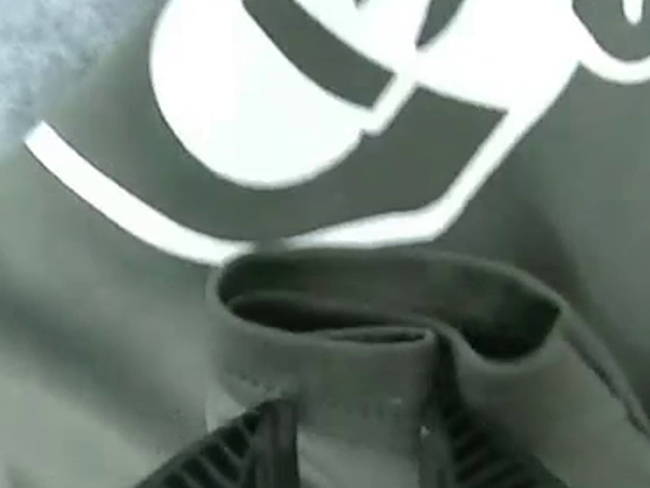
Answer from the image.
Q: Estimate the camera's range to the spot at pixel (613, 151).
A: About 140 mm.
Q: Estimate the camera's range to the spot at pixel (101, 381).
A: About 132 mm.
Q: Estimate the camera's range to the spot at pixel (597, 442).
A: About 131 mm.
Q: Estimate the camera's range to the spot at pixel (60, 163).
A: About 133 mm.
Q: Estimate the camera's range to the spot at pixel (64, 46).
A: About 150 mm.
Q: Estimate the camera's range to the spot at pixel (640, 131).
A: About 139 mm.
